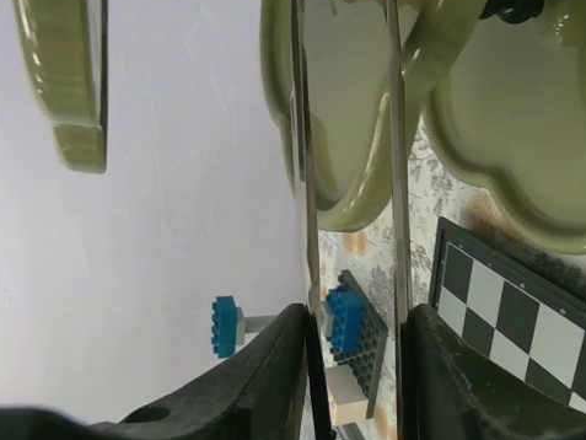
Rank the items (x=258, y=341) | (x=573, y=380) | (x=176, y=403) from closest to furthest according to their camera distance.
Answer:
(x=176, y=403) < (x=258, y=341) < (x=573, y=380)

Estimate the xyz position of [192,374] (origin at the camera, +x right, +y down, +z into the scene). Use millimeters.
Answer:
(-155, 242, 846)

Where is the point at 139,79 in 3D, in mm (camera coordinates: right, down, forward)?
(-187, -173, 694)

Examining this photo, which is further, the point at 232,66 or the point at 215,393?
the point at 232,66

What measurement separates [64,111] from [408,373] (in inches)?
5.24

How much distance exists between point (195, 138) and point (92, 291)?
0.256 metres

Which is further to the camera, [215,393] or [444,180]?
[444,180]

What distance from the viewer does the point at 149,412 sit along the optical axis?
0.239 ft

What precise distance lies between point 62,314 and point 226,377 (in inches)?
29.33

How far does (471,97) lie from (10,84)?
0.539 m

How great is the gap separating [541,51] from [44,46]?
26.6 centimetres

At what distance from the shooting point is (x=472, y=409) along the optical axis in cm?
6.9

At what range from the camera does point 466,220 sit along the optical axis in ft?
1.298

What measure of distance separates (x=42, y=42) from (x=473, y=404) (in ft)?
0.480

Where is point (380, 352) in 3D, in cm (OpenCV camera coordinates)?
(9.4, 14.1, 55.7)

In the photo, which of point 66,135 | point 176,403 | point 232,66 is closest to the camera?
point 176,403

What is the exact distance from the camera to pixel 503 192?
32.8cm

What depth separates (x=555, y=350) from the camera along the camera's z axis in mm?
277

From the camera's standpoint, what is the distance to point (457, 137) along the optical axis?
0.388 metres

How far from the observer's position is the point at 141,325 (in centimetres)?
79.9

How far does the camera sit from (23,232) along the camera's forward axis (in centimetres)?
71.8

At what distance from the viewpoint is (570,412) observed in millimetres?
67

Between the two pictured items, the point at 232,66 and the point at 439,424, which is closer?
the point at 439,424
